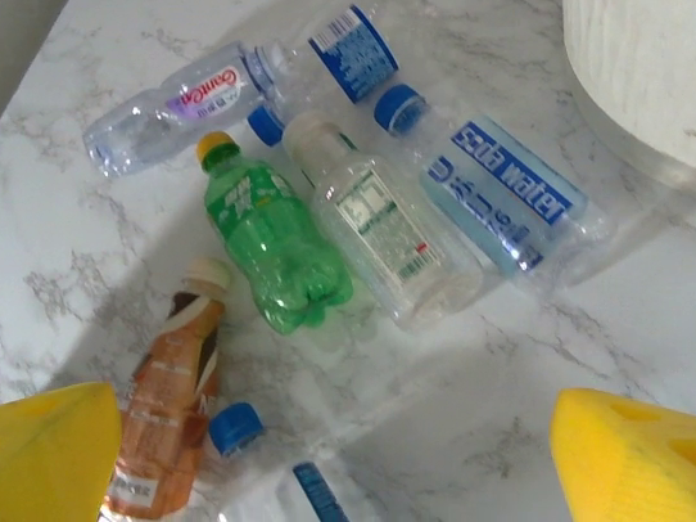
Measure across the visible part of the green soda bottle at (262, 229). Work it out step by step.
True size ≈ 5.7 cm
Edges: (229, 253), (301, 202)
Apparent size = √((301 − 229)² + (253 − 202)²) = 88 px
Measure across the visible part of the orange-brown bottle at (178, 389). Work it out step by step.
True size ≈ 5.3 cm
Edges: (132, 378), (214, 399)
Apparent size = √((214 − 132)² + (399 − 378)²) = 85 px
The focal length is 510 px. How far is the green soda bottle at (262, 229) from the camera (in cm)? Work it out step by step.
Distance = focal length × true size ÷ apparent size = 510 × 5.7 ÷ 88 = 33.0 cm
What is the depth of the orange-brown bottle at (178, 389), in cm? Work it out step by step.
Distance = focal length × true size ÷ apparent size = 510 × 5.3 ÷ 85 = 31.8 cm
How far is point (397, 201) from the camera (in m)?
0.29
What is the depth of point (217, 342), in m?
0.37
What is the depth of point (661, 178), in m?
0.29
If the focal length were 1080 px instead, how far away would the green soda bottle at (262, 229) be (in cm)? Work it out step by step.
Distance = focal length × true size ÷ apparent size = 1080 × 5.7 ÷ 88 = 70.0 cm
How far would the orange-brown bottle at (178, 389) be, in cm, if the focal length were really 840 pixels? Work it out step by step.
Distance = focal length × true size ÷ apparent size = 840 × 5.3 ÷ 85 = 52.4 cm
